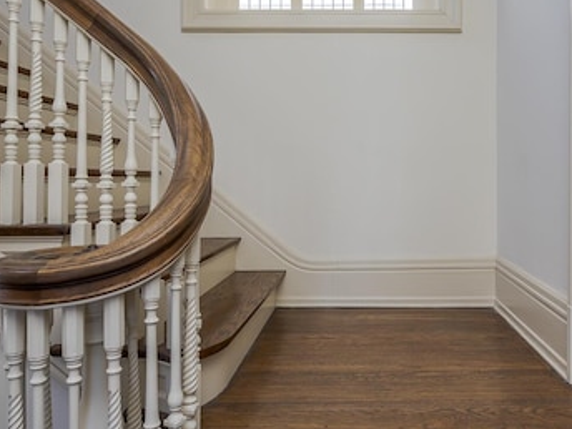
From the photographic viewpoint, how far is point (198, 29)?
251 centimetres

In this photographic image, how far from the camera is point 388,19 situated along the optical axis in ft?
7.64

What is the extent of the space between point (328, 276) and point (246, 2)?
160 centimetres

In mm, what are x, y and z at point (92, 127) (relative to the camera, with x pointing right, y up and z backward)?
(-926, 442, -2528)

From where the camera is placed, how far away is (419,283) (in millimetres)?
2389

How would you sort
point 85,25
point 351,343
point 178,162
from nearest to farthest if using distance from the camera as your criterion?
1. point 178,162
2. point 85,25
3. point 351,343

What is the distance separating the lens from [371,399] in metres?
1.41

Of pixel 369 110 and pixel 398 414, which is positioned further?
pixel 369 110

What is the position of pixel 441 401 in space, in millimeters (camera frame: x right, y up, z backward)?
(454, -536, -1366)

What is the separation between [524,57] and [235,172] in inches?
59.1

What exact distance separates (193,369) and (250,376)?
17.6 inches

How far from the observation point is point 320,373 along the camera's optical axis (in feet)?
5.32

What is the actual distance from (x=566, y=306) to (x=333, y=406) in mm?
790

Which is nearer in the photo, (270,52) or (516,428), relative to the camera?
(516,428)

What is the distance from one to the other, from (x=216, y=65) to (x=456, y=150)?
1320 mm

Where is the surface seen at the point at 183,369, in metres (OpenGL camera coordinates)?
(-0.23, -0.37, -1.24)

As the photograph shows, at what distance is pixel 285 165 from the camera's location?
2.50m

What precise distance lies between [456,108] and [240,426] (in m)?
1.79

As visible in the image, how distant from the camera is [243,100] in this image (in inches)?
98.8

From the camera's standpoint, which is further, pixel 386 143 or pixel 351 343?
pixel 386 143

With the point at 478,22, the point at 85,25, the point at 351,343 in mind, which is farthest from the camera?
the point at 478,22

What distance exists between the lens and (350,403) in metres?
1.40

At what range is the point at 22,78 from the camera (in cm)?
232
